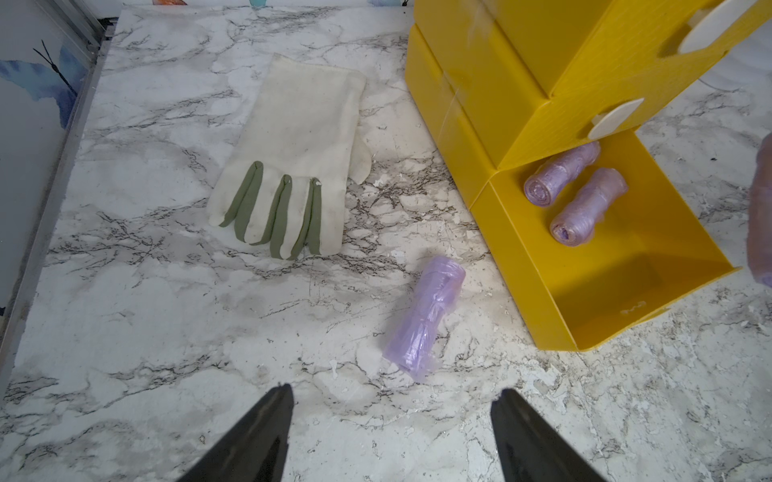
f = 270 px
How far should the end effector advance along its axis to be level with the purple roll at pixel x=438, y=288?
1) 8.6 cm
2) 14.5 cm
2) 14.5 cm

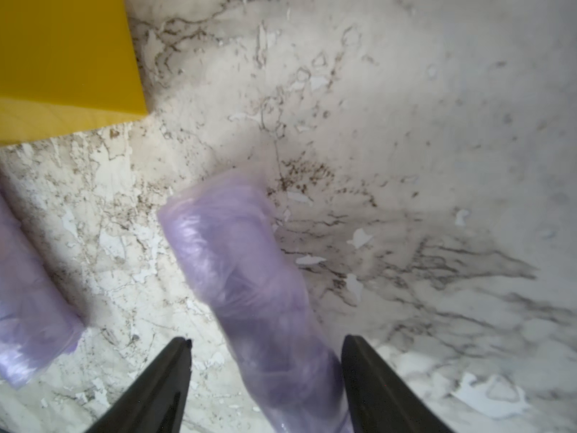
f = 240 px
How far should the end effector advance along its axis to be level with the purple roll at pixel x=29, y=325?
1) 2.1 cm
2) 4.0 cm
1) 2.1 cm

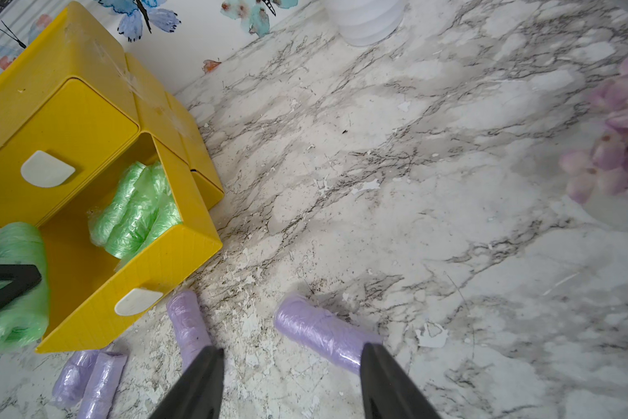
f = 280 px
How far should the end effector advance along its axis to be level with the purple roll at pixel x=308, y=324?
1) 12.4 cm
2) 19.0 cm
1) 12.4 cm

